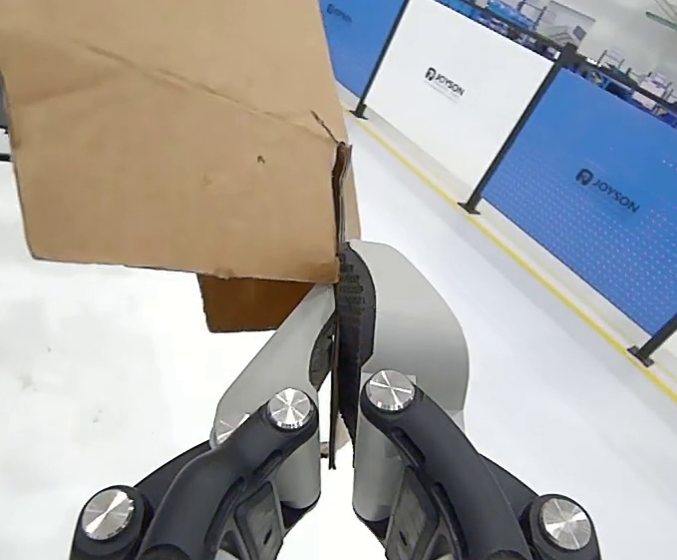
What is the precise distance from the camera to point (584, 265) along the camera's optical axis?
278.2 cm

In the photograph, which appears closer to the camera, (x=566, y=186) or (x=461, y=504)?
(x=461, y=504)

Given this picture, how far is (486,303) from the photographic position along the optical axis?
2289 mm

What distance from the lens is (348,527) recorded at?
1.331 feet

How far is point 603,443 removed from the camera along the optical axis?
181.7cm

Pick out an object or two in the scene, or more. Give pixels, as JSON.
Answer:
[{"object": "carton", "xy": [143, 58]}]

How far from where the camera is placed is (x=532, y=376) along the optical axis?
1.972m

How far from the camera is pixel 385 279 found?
109 millimetres

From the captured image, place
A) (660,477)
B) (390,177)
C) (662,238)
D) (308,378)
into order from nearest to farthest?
(308,378)
(660,477)
(662,238)
(390,177)

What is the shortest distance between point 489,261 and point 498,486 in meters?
2.742

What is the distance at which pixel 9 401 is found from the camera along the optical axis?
0.382 metres

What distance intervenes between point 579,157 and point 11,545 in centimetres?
301.8

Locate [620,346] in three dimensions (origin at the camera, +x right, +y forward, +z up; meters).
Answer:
(1.492, 2.530, -0.385)

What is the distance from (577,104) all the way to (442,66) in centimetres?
100.7

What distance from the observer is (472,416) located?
164.0 centimetres

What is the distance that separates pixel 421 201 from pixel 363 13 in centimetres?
153.6

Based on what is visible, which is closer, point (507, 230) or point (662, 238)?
point (662, 238)

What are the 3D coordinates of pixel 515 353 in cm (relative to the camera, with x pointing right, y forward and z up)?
(73.3, 206.1, -34.2)
